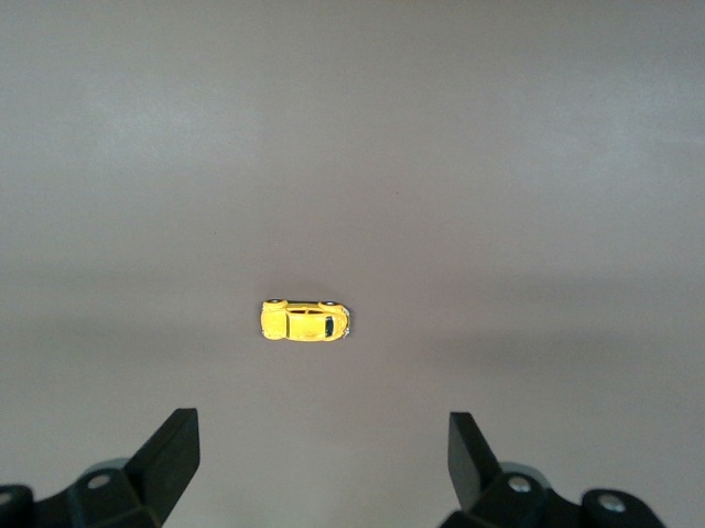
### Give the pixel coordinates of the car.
(305,319)

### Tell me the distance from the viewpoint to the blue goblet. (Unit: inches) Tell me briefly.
This image doesn't seem to have a blue goblet in it.

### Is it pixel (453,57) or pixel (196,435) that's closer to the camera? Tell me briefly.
Pixel (196,435) is nearer the lens.

